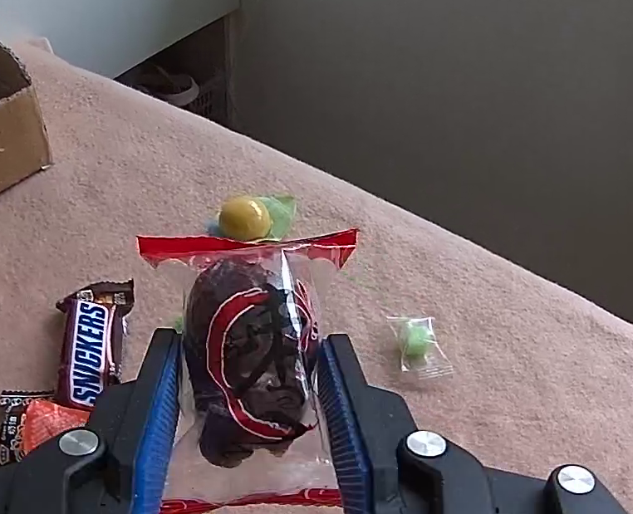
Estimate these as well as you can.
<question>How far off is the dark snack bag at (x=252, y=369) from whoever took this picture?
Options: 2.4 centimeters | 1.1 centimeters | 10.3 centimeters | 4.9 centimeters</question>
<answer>10.3 centimeters</answer>
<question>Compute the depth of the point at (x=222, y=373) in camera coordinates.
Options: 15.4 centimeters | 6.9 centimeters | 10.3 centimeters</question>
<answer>10.3 centimeters</answer>
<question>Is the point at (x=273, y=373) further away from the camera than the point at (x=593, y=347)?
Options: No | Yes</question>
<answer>No</answer>
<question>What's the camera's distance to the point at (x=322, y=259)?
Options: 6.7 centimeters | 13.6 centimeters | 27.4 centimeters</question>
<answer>13.6 centimeters</answer>
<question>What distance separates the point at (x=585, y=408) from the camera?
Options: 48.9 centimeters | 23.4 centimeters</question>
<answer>23.4 centimeters</answer>
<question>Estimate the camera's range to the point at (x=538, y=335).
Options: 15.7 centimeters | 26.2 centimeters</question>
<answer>26.2 centimeters</answer>
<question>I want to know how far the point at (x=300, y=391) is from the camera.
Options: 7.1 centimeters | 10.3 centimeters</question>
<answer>10.3 centimeters</answer>
